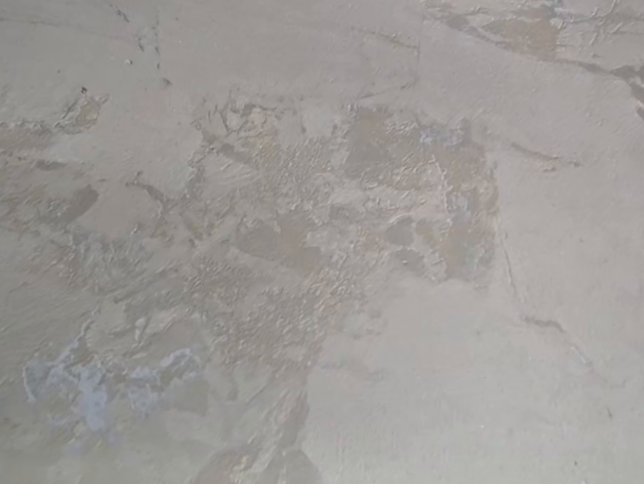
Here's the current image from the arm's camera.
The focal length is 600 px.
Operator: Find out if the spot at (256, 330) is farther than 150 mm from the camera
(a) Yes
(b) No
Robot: (a)
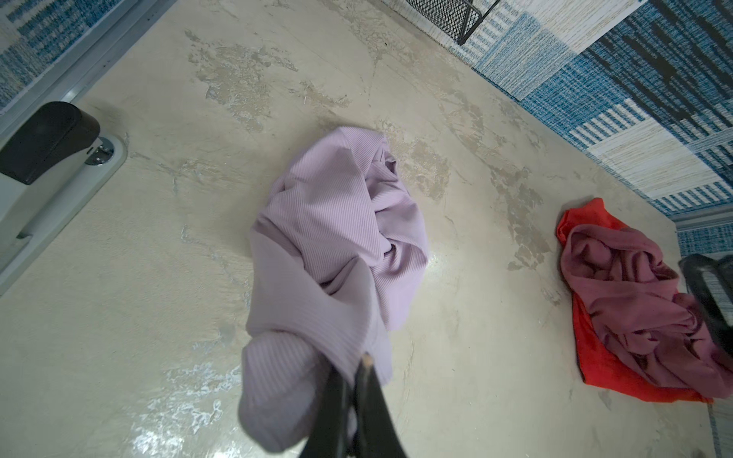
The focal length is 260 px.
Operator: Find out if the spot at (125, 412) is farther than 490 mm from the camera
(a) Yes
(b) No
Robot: (b)
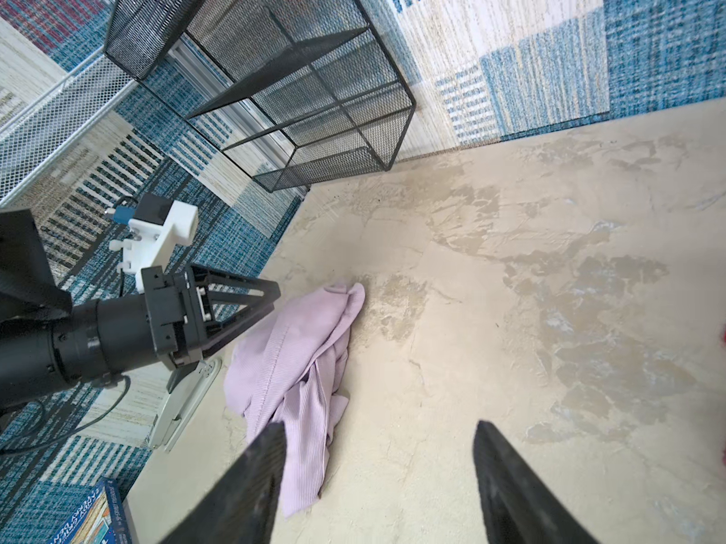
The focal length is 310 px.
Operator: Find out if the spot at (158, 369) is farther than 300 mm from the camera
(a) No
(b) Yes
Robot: (b)
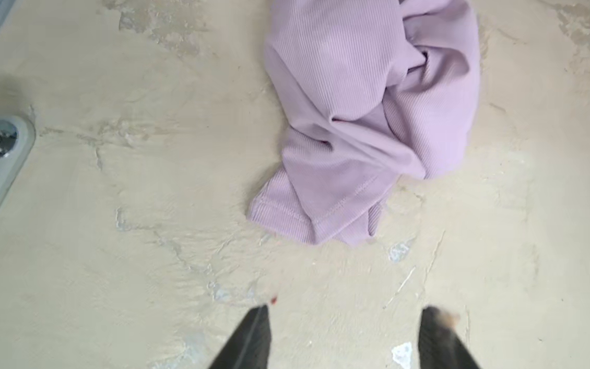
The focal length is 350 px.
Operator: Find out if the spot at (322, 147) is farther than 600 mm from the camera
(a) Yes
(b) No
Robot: (b)
